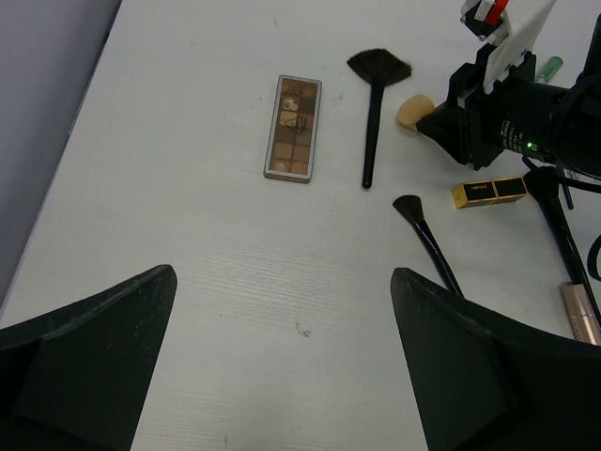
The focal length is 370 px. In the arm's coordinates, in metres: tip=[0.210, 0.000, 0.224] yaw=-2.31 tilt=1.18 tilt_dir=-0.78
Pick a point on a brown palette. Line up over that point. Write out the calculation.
Brown palette: at (291, 149)
Going straight down, the gripper lands at: (270, 315)
Error right in the image: about 0.019 m
Error up in the image: about 0.177 m
Image right, in the arm's axes = (cos(yaw), sin(yaw)) = (cos(-2.31), sin(-2.31)) = (-0.674, -0.739)
Image up, in the arm's axes = (-sin(yaw), cos(yaw)) = (0.739, -0.674)
Move = error right * image right + error up * image up = 0.019 * (-0.674, -0.739) + 0.177 * (0.739, -0.674) = (0.118, -0.133) m
New position = tip + move = (0.210, 0.000) + (0.118, -0.133) = (0.328, -0.133) m
Length of the move = sqrt(0.118^2 + (-0.133)^2) = 0.178 m
Already lined up (within 0.02 m)? 0.178 >= 0.02, so no
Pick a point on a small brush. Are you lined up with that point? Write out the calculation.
Small brush: at (377, 66)
Going straight down, the gripper lands at: (270, 315)
Error right in the image: about 0.122 m
Error up in the image: about 0.294 m
Image right, in the arm's axes = (cos(yaw), sin(yaw)) = (cos(-2.31), sin(-2.31)) = (-0.674, -0.739)
Image up, in the arm's axes = (-sin(yaw), cos(yaw)) = (0.739, -0.674)
Move = error right * image right + error up * image up = 0.122 * (-0.674, -0.739) + 0.294 * (0.739, -0.674) = (0.135, -0.288) m
New position = tip + move = (0.210, 0.000) + (0.135, -0.288) = (0.345, -0.288) m
Length of the move = sqrt(0.135^2 + (-0.288)^2) = 0.318 m
Lined up (within 0.02 m)? 0.318 >= 0.02, so no
